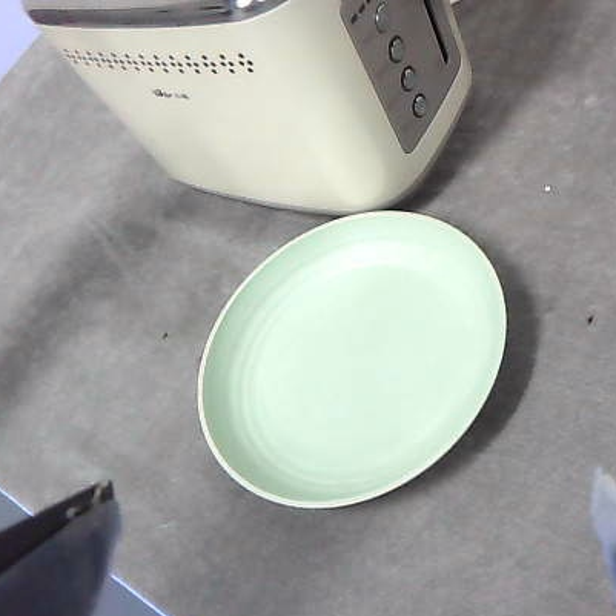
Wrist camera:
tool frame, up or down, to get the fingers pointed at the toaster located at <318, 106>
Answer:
Up
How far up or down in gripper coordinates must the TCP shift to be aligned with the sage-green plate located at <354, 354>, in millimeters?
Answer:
76 millimeters down
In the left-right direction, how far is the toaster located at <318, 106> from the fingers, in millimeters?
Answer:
24 millimeters left
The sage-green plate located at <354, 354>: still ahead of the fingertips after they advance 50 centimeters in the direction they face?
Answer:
No
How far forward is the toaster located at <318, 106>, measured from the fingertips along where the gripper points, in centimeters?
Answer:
About 29.8 centimeters
